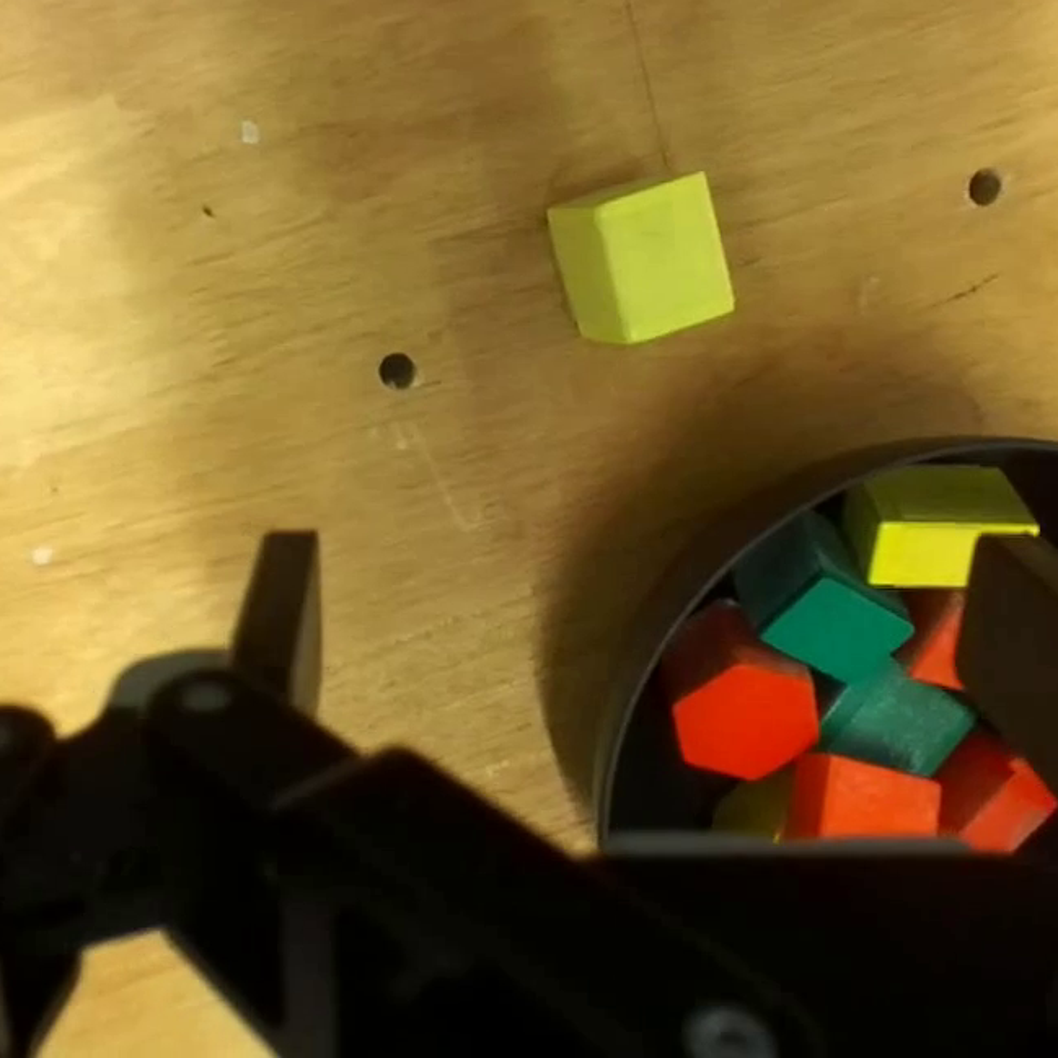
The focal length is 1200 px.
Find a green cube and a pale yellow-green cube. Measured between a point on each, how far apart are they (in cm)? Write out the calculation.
Green cube: pixel (841, 630), depth ≈ 29.1 cm
Pale yellow-green cube: pixel (652, 261), depth ≈ 27.5 cm
Difference in the image plane ≈ 10.0 cm
Depth difference = 29.1 - 27.5 = 1.6 cm
Distance = √(difference in the image plane² + depth difference²) = √(10.0² + 1.6²) = 10.1 cm
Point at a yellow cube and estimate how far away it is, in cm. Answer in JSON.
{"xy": [933, 535], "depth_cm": 28.1}
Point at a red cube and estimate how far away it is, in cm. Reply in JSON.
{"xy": [747, 721], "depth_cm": 29.5}
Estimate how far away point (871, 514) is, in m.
0.29
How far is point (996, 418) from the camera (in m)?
0.33
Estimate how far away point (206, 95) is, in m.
0.28
